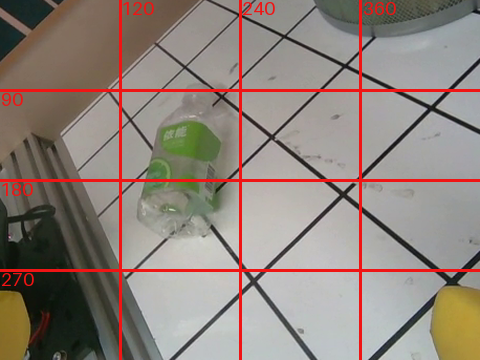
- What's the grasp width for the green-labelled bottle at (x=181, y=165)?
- 0.062 m
